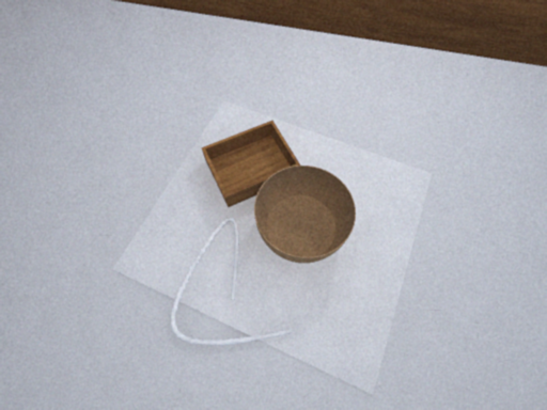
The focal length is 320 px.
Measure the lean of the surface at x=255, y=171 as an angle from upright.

90°

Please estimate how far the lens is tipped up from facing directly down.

25°

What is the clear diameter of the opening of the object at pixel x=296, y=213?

5 inches

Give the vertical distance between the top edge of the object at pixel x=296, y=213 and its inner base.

2 inches

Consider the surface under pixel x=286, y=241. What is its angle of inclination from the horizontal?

0°

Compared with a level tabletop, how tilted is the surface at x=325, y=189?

75°

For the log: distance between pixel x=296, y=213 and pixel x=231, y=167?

5 inches

